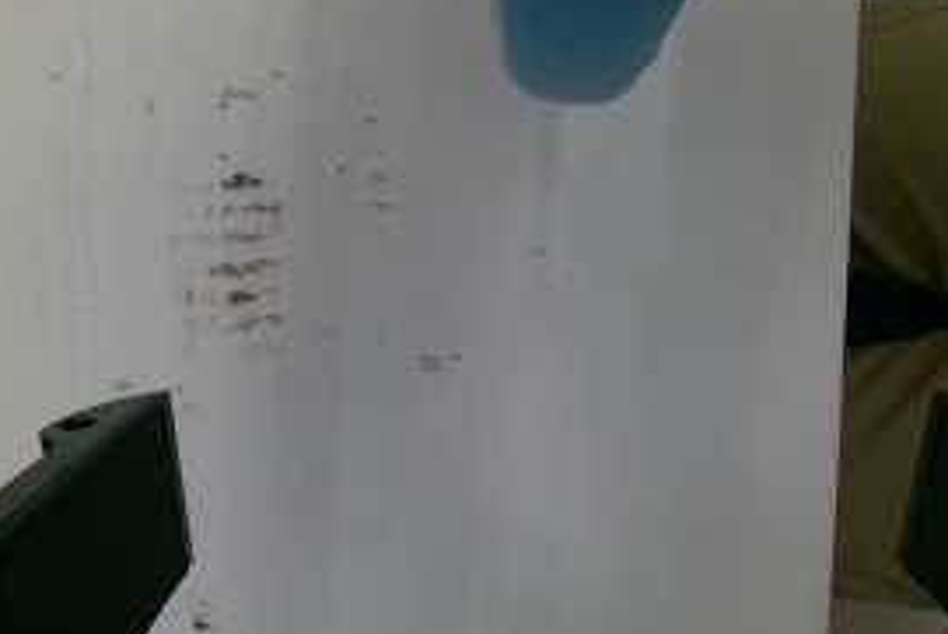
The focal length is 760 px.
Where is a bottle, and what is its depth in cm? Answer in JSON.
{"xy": [582, 36], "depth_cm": 29.3}
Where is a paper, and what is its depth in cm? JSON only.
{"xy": [487, 418], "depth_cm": 30.5}
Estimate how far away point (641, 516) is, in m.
0.306
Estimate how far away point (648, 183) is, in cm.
29.6
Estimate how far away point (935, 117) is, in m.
0.405
